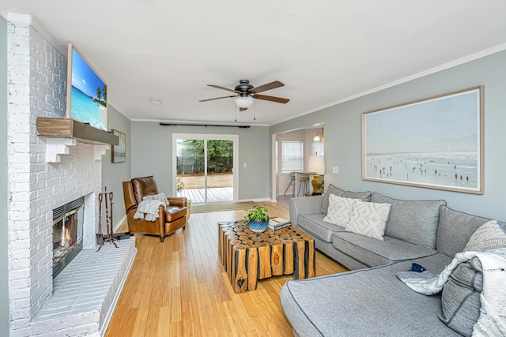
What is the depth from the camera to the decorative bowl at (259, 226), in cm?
275.4
